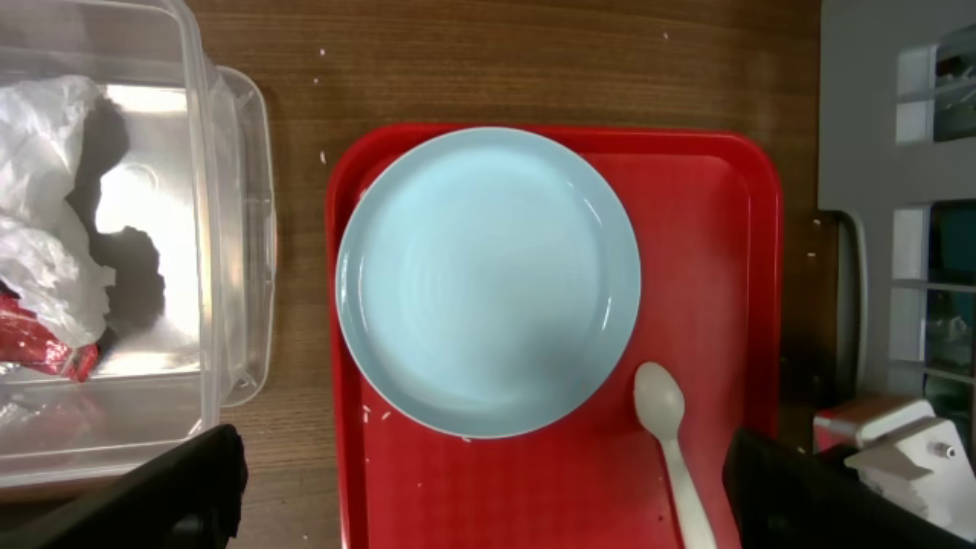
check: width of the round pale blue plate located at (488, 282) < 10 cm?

no

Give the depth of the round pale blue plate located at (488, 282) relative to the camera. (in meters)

About 0.312 m from the camera.

